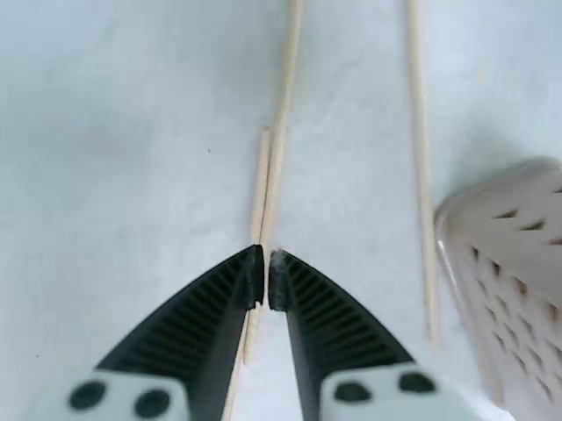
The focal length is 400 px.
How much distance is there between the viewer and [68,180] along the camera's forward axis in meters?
0.19

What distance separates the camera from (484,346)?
0.22m

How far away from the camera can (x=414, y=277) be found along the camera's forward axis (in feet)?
0.70

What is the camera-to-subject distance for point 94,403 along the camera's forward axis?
0.07 metres

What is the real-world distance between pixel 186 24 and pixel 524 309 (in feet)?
0.59

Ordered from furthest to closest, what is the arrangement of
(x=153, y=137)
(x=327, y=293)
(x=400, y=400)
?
(x=153, y=137)
(x=327, y=293)
(x=400, y=400)

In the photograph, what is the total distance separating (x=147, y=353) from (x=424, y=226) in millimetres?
159

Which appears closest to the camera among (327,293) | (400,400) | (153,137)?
(400,400)

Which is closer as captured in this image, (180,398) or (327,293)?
(180,398)

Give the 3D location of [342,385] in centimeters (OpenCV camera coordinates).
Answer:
(1.3, 3.5, 7.7)

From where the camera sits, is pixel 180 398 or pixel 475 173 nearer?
pixel 180 398

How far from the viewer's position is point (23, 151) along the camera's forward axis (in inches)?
7.13

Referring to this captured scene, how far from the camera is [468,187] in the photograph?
20.5 cm

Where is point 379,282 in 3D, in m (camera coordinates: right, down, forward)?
(0.056, 0.042, 0.214)

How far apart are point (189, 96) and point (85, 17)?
0.174 feet

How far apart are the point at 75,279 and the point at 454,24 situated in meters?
0.22

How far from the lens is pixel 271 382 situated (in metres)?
0.23

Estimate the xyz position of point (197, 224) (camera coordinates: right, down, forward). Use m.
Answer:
(-0.039, 0.009, 0.197)

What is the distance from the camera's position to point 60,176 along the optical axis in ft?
0.61

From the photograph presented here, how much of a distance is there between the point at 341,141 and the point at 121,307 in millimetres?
138

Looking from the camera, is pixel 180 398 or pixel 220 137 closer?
pixel 180 398

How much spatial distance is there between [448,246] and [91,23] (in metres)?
0.20

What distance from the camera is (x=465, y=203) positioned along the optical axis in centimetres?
19.9
